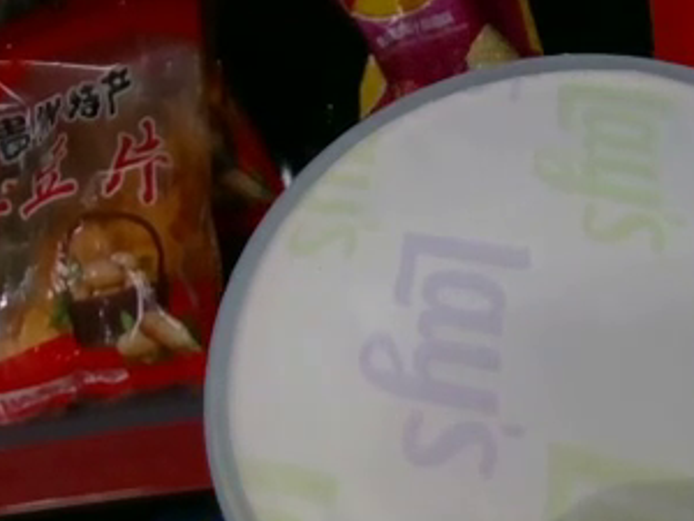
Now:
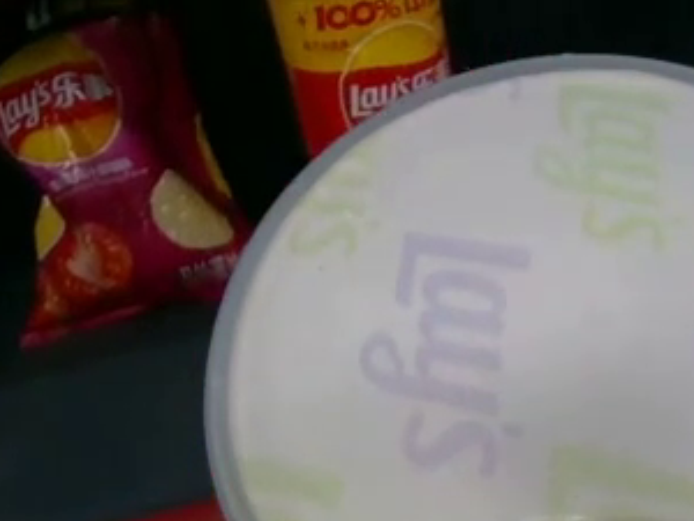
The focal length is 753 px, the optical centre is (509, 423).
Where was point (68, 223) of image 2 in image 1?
[389, 81]
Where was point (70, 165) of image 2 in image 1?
[396, 20]
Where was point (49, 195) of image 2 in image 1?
[375, 53]
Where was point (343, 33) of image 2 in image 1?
out of view
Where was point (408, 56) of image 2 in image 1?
out of view
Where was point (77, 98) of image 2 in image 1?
out of view
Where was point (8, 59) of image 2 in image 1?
out of view
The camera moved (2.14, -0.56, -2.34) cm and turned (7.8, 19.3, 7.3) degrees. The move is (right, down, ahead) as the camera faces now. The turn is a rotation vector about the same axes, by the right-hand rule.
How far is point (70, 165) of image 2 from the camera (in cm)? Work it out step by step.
Same point in image 1: (396, 20)
Lens distortion: too large to triangulate
Depth by eye ~ 41.9 cm
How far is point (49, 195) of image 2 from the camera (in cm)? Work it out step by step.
Same point in image 1: (375, 53)
Lens distortion: too large to triangulate
Depth by eye ~ 42.8 cm
